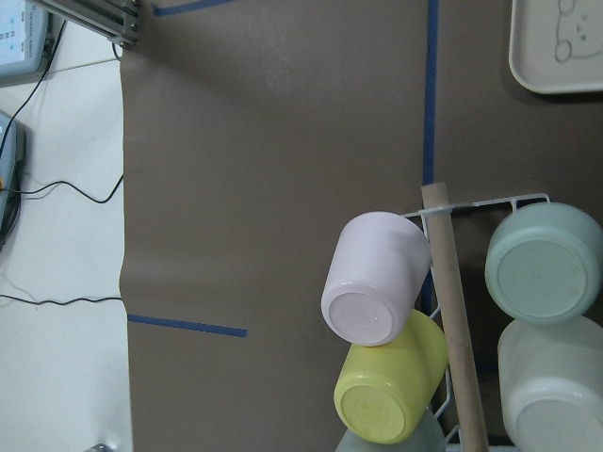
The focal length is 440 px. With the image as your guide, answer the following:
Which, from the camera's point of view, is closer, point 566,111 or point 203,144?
point 566,111

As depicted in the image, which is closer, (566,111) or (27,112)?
(566,111)

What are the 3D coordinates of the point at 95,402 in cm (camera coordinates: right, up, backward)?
(-41.9, -35.4, -88.8)

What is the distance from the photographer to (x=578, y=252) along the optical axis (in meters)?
0.26

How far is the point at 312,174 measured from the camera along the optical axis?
1.522ft

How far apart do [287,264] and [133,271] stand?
0.815 ft

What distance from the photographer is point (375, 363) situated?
0.30 m

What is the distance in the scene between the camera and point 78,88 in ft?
2.49

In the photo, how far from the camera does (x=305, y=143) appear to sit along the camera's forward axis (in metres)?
0.46

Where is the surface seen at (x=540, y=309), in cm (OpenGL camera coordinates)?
(14.6, -5.0, -26.8)

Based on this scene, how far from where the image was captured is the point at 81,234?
0.82m

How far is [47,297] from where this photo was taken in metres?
0.90

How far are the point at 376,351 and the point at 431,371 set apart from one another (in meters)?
0.04

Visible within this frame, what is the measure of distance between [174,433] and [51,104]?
61.4cm

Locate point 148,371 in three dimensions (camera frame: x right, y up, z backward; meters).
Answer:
(-0.221, -0.206, -0.631)

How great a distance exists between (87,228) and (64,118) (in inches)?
7.96

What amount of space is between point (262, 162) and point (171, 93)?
5.93 inches

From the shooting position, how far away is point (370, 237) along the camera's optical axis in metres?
0.30

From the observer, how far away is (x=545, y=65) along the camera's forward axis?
35.2cm

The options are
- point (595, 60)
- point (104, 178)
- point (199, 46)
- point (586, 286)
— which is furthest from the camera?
point (104, 178)

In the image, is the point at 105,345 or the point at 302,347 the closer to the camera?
the point at 302,347

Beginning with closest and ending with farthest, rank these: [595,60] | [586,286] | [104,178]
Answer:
[586,286], [595,60], [104,178]

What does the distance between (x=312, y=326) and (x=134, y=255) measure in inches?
10.94
